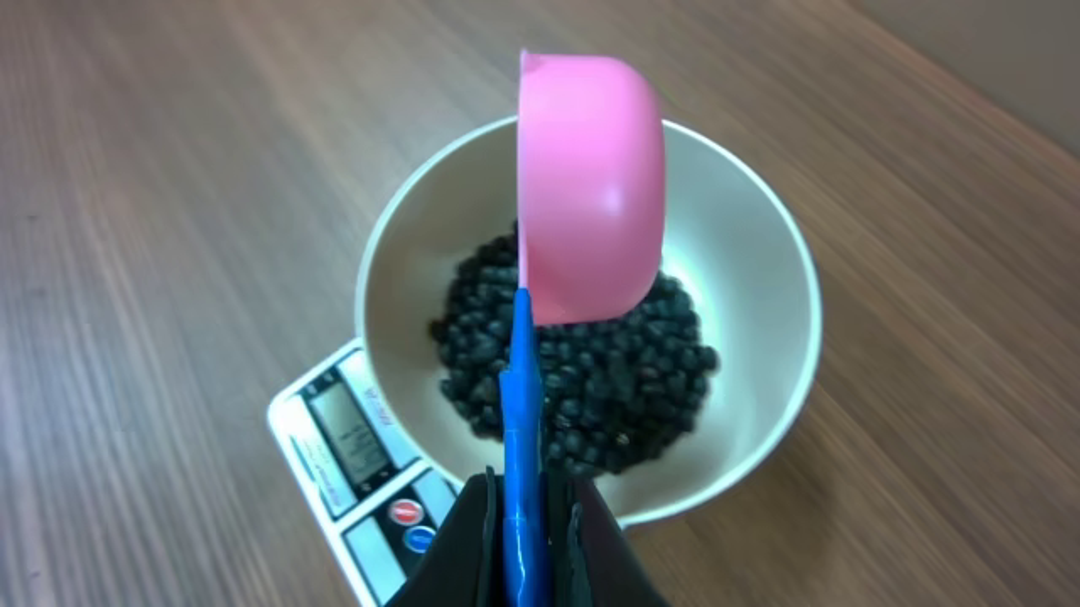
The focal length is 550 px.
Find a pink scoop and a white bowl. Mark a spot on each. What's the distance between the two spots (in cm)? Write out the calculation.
Pink scoop: at (591, 127), depth ≈ 12.2 cm
White bowl: at (736, 253), depth ≈ 23.4 cm
Offset across the image ≈ 7.6 cm
Depth offset = 23.4 - 12.2 = 11.2 cm
Straight-line distance = √(offset across the image² + depth offset²) = √(7.6² + 11.2²) = 13.5 cm
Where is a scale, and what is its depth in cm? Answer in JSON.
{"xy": [380, 496], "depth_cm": 25.5}
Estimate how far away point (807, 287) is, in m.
0.195
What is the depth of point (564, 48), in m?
0.393
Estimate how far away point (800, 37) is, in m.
0.385
